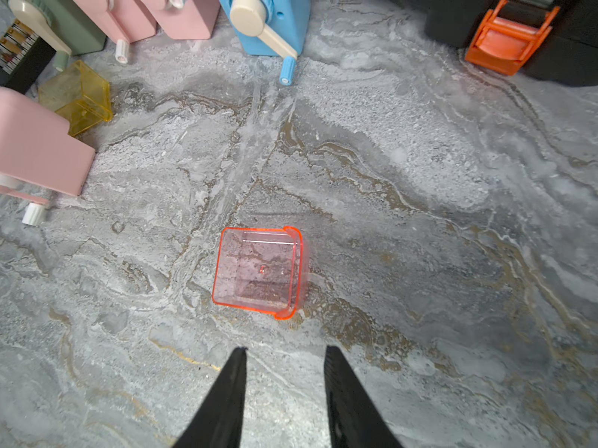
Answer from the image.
### How distant is the pink sharpener located at (11, 145) from the gripper fingertips? In cm, please.
26.2

